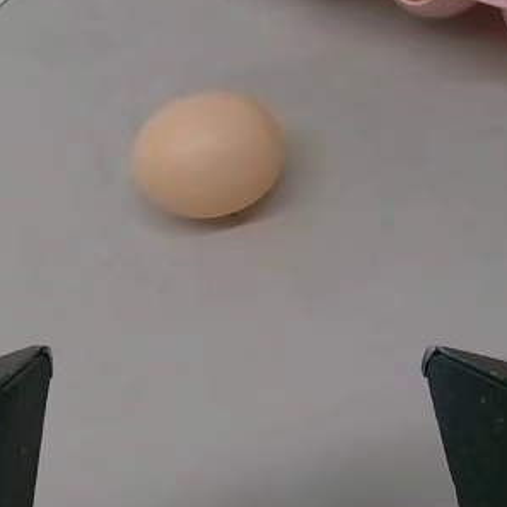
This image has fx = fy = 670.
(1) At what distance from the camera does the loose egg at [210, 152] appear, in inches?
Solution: About 8 in.
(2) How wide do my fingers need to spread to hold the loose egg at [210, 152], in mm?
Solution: I'd say 47 mm.
